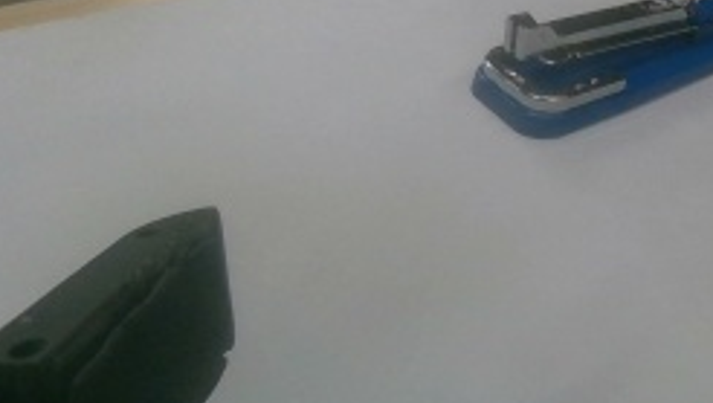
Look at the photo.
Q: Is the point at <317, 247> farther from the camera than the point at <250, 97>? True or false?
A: False
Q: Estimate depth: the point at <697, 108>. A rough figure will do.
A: ~10 in
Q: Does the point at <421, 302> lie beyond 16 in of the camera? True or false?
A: False
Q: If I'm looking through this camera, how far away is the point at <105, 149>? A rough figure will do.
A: ~11 in
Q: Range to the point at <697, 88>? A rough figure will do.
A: ~11 in
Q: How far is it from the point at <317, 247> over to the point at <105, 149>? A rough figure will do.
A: ~4 in
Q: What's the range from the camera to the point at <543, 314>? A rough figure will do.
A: ~7 in
